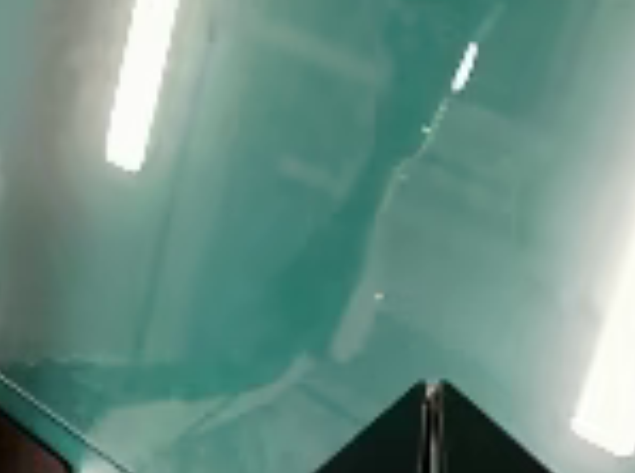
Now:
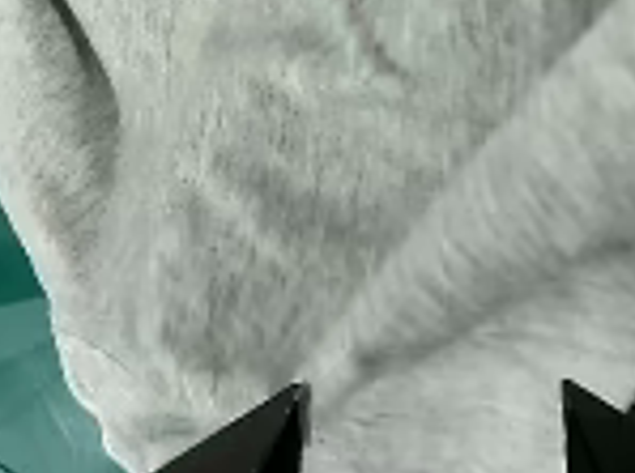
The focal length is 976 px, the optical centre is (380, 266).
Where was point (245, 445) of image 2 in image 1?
on the gripper
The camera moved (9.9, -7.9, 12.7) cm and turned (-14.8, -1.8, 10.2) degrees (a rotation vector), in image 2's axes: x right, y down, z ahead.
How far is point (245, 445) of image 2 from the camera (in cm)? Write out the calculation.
Same point in image 1: it moves with the camera, so can't triangulate
Depth ≈ 13.9 cm
